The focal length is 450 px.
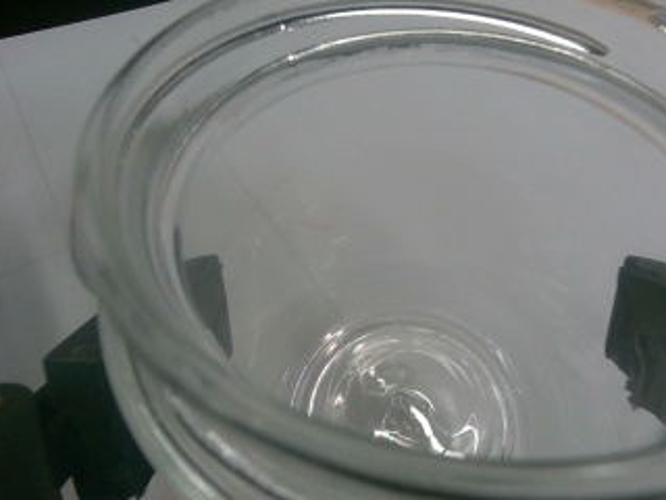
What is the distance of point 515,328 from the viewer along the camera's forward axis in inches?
8.16

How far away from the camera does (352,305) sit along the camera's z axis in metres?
0.22

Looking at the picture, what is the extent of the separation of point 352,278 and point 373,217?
39 millimetres

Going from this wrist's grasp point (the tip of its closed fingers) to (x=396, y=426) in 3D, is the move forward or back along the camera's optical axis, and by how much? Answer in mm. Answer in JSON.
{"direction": "forward", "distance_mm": 68}

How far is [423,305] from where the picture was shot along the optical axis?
8.50 inches

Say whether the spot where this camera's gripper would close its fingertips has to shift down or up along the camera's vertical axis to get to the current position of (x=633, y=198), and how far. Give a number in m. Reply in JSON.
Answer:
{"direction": "up", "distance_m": 0.037}

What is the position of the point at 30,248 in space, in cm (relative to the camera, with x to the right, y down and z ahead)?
(-15.4, -0.1, 24.6)

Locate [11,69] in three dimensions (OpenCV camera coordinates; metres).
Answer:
(-0.233, -0.131, 0.352)

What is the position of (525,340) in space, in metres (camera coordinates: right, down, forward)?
(0.090, 0.042, 0.203)

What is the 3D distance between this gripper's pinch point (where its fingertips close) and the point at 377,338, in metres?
0.10

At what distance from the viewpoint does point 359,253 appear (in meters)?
0.23

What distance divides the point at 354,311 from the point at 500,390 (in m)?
0.07

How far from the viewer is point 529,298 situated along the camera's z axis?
0.704 feet

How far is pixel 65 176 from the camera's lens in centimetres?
28.0

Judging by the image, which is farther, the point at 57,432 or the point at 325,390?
the point at 325,390

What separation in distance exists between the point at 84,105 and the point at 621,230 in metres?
0.35

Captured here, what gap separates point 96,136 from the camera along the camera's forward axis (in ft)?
0.96

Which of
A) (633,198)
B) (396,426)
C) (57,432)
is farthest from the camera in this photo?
(633,198)

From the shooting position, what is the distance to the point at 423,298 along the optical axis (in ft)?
0.71

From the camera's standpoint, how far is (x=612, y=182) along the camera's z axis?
259 millimetres

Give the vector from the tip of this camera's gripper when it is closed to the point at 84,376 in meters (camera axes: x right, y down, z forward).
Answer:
(-0.052, 0.010, -0.050)

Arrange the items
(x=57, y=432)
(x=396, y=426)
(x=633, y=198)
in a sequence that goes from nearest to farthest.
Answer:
(x=57, y=432)
(x=396, y=426)
(x=633, y=198)

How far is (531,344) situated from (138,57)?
0.32m

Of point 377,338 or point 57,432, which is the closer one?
point 57,432

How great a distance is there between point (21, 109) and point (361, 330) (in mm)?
281

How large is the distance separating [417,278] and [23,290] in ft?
0.62

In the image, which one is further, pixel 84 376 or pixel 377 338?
pixel 377 338
